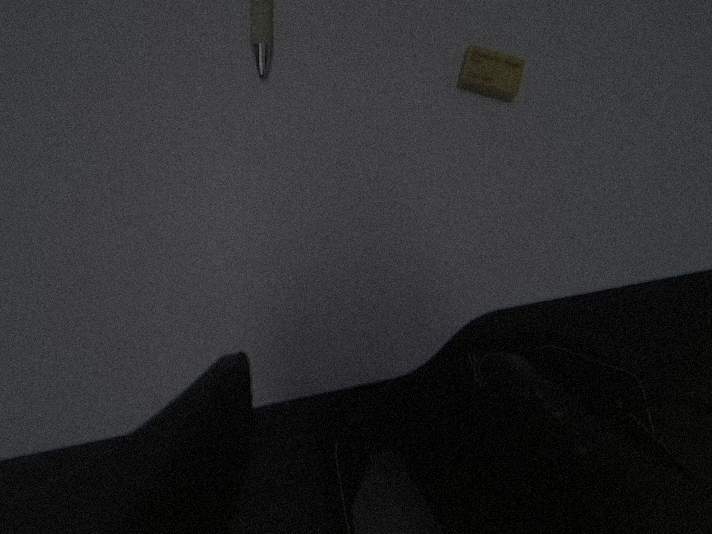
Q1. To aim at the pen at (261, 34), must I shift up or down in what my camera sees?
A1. up

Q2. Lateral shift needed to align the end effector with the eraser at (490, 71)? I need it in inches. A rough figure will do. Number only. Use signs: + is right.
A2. 3

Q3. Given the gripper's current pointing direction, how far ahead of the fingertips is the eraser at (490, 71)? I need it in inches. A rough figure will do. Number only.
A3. 8

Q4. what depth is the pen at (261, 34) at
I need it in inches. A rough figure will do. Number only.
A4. 11

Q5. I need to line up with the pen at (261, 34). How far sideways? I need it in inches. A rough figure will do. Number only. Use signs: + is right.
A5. -2

